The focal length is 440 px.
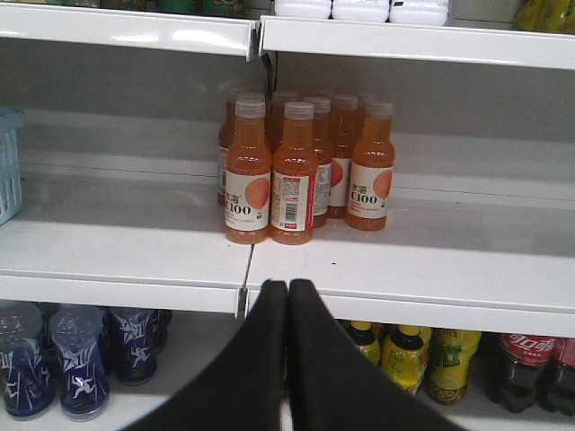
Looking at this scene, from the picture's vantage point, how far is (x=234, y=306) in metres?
0.53

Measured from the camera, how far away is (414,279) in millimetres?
570

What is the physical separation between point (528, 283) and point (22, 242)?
0.66m

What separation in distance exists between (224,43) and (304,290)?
0.36 m

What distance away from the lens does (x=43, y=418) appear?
0.68 meters

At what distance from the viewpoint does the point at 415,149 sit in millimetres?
814

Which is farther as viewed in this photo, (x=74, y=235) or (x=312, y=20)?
(x=74, y=235)

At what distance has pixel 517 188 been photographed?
2.724 feet

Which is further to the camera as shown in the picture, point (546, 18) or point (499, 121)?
point (499, 121)

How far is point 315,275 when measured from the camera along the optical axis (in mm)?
564

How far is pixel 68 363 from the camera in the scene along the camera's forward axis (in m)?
0.66

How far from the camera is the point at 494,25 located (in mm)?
726

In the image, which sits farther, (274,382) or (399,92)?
(399,92)

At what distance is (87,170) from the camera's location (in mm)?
838

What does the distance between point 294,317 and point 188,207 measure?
659 mm

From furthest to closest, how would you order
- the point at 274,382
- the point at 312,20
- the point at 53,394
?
the point at 53,394 → the point at 312,20 → the point at 274,382

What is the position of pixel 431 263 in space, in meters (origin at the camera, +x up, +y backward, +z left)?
(-0.086, -0.613, -0.200)

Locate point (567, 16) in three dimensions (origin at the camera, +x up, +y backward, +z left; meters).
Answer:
(0.242, -0.584, -0.369)

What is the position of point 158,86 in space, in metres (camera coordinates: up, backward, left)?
(0.202, -0.787, 0.224)

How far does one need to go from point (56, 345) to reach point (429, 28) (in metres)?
0.64

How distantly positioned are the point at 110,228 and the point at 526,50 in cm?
56.0

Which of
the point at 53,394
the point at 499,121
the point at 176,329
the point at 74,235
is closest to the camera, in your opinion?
the point at 74,235

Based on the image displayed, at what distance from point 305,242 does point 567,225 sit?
18.49 inches
